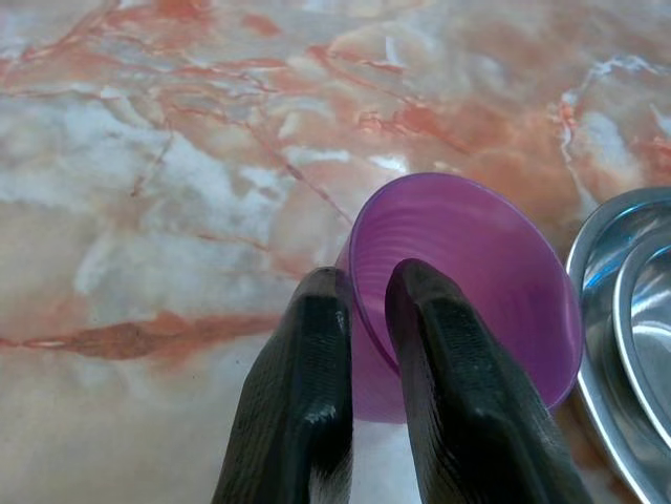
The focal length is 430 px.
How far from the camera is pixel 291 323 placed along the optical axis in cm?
7.4

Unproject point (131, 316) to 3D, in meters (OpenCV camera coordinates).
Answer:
(-0.091, 0.027, 0.186)

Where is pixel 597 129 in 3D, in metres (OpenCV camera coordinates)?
(0.190, -0.092, 0.306)

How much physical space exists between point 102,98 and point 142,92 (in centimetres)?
2.2

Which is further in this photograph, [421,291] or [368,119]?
[368,119]

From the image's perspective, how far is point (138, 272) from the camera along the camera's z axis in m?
0.20

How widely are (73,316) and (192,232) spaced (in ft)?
0.21

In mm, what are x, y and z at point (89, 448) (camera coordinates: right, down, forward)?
(-94, 73, 160)

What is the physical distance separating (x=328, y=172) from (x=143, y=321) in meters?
0.12

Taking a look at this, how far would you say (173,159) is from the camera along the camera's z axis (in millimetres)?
230

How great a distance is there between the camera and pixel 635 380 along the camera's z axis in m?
0.16

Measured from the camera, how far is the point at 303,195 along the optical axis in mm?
232

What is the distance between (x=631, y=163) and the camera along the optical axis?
29.4cm

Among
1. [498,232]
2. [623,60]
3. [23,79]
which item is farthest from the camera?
[623,60]

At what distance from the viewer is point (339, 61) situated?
0.29 metres

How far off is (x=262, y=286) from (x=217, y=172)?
0.236ft

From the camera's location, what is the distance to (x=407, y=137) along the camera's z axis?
0.27 meters

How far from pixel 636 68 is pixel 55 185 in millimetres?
439

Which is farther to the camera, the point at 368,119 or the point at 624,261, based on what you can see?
the point at 368,119

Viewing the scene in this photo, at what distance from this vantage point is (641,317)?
21.0 cm

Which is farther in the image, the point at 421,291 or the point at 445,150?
the point at 445,150

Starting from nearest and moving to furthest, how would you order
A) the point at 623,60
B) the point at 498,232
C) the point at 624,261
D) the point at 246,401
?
the point at 246,401
the point at 498,232
the point at 624,261
the point at 623,60

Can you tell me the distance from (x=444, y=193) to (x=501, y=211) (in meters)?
0.02
